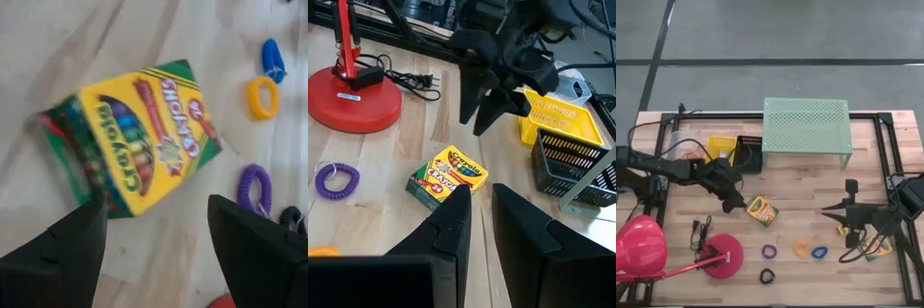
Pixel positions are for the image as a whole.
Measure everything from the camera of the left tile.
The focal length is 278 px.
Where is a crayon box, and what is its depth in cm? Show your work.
Location: (132, 141)
Opposite edges: (108, 79), (159, 199)
Span in pixels = sqrt((159 - 108)^2 + (199 - 79)^2) = 130 px
Physical span: about 7.3 cm
Depth = focal length * physical span / span in pixels = 278 * 7.3 / 130 = 15.6 cm
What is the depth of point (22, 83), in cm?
13.9
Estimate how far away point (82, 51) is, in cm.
16.7
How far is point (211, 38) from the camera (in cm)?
26.3
